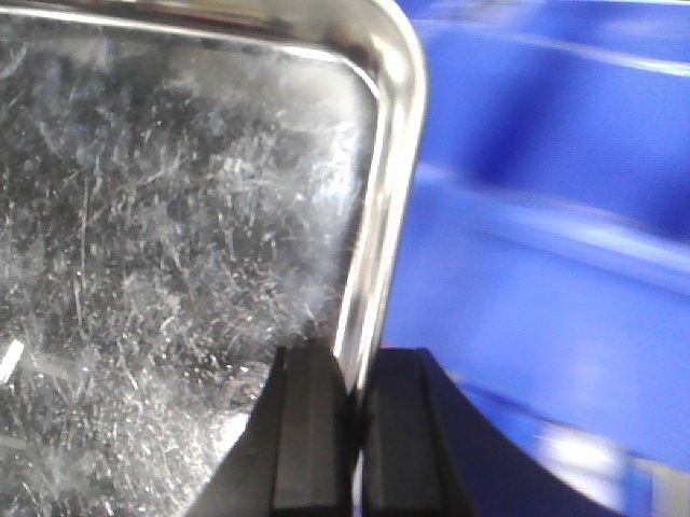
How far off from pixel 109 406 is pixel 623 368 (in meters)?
0.31

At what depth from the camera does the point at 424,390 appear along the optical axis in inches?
3.75

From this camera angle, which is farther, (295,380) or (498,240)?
(498,240)

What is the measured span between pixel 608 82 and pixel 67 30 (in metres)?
0.54

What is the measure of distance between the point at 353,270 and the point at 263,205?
0.03 metres

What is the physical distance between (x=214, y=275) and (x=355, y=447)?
0.214 feet

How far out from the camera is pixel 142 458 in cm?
15.0

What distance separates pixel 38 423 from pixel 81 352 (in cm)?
2.5

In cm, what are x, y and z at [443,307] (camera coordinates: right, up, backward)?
(6.8, -4.5, -35.9)

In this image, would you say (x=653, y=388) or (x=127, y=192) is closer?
(x=127, y=192)

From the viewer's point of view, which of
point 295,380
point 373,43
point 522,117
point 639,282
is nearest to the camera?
point 295,380

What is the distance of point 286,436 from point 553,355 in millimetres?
319

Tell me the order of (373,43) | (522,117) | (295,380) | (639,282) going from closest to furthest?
(295,380)
(373,43)
(639,282)
(522,117)

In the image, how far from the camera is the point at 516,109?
0.58 metres

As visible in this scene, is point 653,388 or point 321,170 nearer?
point 321,170

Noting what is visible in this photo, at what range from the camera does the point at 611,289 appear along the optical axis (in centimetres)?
30.0

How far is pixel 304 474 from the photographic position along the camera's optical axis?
0.08 metres

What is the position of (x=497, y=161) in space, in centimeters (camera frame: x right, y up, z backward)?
(17.0, 8.8, -58.6)

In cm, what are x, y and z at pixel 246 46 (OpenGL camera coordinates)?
(-2.6, 5.2, -14.4)

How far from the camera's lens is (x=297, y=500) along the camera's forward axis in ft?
0.24

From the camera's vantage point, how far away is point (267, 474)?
0.251 ft

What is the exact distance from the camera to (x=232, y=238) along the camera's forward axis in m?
0.14

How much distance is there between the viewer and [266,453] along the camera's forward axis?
0.263 ft
